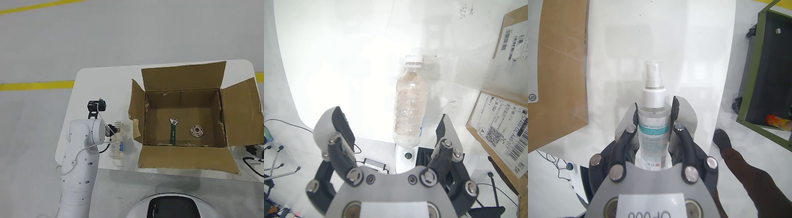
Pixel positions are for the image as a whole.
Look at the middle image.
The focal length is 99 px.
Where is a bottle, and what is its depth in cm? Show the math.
Location: (410, 107)
Edges: (406, 147), (415, 56)
Apparent size = sqrt((415 - 406)^2 + (147 - 56)^2) = 91 px
Actual size ≈ 17.2 cm
Depth = focal length * actual size / apparent size = 99 * 17.2 / 91 = 18.7 cm
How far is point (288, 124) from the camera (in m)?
1.201
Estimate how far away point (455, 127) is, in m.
0.245
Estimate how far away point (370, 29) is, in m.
0.181
